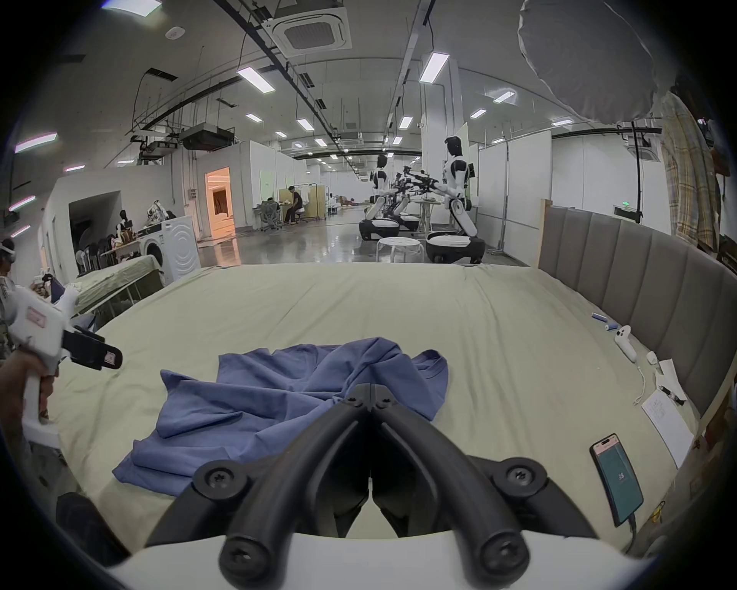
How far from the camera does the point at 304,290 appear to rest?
72.0 cm

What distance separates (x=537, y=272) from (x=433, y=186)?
5.267 ft

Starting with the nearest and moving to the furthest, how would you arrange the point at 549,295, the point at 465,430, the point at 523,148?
the point at 465,430, the point at 549,295, the point at 523,148

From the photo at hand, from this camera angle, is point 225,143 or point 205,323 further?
point 225,143

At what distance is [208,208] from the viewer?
232.18 inches

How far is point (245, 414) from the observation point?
10.31 inches

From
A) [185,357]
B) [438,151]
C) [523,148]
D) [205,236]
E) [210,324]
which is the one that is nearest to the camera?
[185,357]

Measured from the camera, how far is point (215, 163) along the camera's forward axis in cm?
531.7

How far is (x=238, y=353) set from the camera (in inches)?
15.55

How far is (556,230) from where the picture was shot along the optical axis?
766mm

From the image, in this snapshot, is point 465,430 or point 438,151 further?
point 438,151

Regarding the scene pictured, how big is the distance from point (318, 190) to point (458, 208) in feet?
19.656

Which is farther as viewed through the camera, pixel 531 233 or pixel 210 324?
pixel 531 233

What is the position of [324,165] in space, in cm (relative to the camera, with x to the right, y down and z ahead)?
(-162.1, -474.1, 700.2)

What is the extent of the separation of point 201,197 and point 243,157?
212.6cm

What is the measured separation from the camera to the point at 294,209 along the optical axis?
6.864 m

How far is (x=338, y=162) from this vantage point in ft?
22.910

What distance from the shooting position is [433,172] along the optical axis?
516.5cm

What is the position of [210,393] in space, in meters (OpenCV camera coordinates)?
(-0.257, 0.160, 0.273)

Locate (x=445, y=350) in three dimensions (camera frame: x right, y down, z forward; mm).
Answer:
(158, 112, 422)

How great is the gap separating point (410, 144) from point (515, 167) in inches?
239.69

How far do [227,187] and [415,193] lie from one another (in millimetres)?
6282

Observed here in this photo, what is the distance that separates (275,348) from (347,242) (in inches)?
149.75
